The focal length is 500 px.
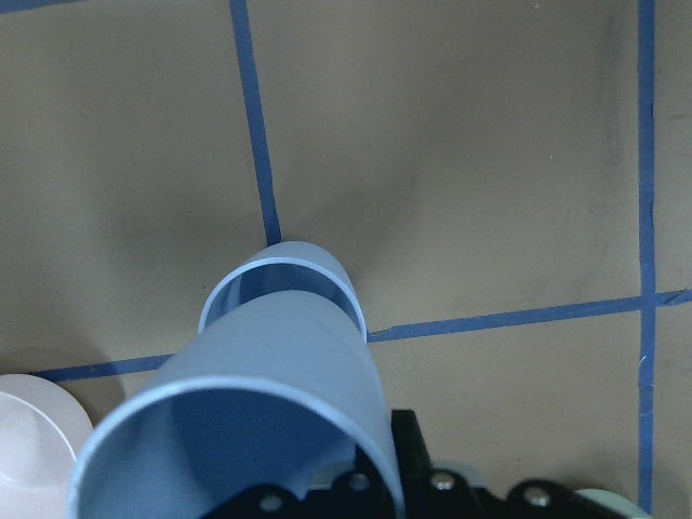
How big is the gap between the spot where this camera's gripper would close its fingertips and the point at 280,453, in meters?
0.05

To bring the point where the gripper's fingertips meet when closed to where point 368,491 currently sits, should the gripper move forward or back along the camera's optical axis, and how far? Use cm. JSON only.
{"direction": "back", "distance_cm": 5.0}

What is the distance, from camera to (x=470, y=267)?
327 millimetres

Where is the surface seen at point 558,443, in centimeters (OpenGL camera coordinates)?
(14.9, -12.9, -35.5)

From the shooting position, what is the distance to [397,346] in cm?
33.9

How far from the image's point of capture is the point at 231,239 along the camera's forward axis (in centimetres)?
33.0

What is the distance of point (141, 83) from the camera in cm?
30.2

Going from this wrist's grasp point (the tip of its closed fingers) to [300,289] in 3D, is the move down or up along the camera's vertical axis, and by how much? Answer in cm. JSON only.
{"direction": "up", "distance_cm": 4.0}

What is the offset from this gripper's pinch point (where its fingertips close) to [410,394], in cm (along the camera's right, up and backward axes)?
(3.1, -3.4, -18.6)

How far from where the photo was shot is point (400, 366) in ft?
1.12

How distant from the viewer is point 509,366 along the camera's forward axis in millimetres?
342

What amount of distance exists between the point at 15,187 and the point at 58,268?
0.191 feet

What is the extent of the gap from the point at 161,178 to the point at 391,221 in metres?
0.15

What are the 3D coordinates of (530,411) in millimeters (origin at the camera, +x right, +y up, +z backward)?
(127, -105, -349)

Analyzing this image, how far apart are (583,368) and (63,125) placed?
1.226 ft

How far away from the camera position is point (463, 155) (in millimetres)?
311

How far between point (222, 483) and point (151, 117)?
0.23 metres

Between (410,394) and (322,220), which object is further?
(410,394)

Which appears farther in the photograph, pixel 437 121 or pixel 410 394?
pixel 410 394

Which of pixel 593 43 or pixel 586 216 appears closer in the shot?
pixel 593 43

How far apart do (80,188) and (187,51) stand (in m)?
0.11

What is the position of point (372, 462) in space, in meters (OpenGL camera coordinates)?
(0.006, -0.048, -0.120)

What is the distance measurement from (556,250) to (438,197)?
8.5 centimetres

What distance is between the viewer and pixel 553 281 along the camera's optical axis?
0.33 metres

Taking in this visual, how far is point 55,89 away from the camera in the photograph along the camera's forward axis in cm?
30.4

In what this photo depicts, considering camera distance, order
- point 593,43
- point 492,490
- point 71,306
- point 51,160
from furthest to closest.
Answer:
point 492,490 → point 71,306 → point 51,160 → point 593,43

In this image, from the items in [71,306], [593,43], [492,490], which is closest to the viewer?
[593,43]
